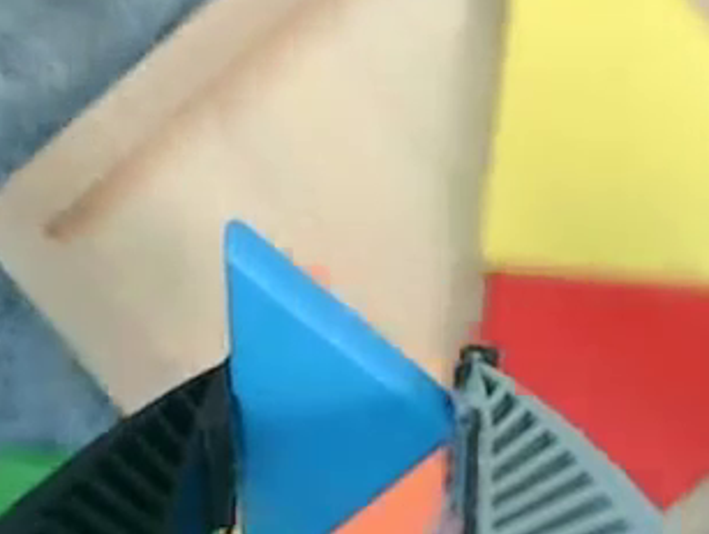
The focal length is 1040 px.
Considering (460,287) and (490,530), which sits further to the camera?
(460,287)

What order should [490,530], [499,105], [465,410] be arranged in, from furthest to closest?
[499,105] → [465,410] → [490,530]

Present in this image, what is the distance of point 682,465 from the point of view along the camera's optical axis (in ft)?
0.575

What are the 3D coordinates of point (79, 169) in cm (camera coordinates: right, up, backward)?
(-4.5, 1.6, -16.9)

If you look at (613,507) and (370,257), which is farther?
(370,257)

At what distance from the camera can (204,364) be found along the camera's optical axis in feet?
0.589

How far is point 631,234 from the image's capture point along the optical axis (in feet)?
0.557

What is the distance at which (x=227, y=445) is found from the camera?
0.388 ft

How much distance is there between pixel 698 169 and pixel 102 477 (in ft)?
0.357

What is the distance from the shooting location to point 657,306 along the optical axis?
171 millimetres

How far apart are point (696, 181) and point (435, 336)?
0.049m

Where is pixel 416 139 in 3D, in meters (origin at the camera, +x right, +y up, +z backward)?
(0.010, 0.021, -0.175)

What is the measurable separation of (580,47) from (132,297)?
8.4 centimetres

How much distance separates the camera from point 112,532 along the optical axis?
9.8 cm

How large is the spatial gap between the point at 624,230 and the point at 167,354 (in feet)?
0.259

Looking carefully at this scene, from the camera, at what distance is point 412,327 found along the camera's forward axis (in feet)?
0.587

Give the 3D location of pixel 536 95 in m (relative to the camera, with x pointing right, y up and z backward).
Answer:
(0.029, 0.027, -0.167)

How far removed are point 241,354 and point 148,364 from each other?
59 mm

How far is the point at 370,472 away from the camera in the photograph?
0.124 metres

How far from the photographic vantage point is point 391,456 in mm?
123

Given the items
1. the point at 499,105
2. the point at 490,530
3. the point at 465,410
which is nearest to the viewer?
the point at 490,530

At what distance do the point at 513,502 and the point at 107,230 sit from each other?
0.324 feet
